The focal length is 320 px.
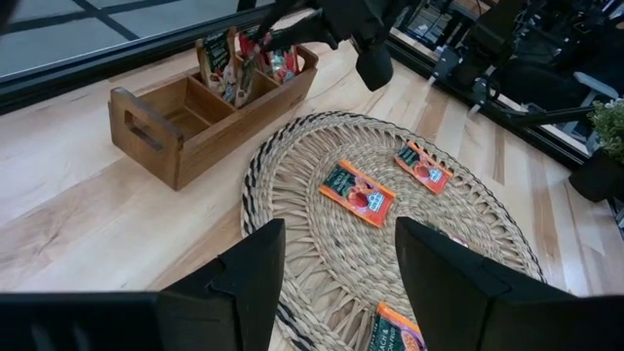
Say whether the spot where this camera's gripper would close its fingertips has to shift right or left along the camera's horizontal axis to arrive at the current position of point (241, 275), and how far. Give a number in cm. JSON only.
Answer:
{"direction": "left", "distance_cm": 2.6}

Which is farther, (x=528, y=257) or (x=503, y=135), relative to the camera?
(x=503, y=135)

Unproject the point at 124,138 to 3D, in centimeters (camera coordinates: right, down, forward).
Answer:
(-16.4, -3.4, 27.1)

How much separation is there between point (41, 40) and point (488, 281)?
1.962 m

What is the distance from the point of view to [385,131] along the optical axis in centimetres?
45.8

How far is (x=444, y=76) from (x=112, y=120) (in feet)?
1.959

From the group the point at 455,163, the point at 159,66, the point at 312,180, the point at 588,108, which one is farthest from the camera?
the point at 588,108

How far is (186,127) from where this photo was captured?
1.042ft

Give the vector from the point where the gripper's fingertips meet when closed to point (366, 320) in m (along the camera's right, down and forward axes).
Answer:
(0.033, 0.099, 0.151)

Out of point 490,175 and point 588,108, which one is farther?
point 588,108

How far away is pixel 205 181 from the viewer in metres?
0.293

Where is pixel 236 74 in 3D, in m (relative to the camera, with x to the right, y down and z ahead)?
(-0.081, -0.108, 0.328)

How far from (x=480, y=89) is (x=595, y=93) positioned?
133.0 centimetres

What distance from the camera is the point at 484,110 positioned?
0.634 metres

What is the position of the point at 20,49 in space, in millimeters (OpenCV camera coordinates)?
(-1257, -553, 1343)

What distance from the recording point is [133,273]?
0.720 feet

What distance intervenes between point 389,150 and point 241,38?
0.763 feet

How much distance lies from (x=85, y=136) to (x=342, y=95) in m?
0.338

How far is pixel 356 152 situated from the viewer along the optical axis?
401mm

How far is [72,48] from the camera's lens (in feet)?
4.788

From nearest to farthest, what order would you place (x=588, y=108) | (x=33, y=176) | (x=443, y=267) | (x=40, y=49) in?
(x=443, y=267) < (x=33, y=176) < (x=588, y=108) < (x=40, y=49)

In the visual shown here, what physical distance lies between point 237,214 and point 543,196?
0.502 metres

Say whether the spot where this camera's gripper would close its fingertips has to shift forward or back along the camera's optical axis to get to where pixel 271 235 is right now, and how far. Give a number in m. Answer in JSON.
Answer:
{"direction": "back", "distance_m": 0.019}

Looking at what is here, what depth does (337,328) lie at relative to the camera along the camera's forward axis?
0.248 m

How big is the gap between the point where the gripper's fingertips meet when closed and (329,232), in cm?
19.9

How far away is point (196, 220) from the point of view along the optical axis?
0.264 meters

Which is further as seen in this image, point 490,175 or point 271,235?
point 490,175
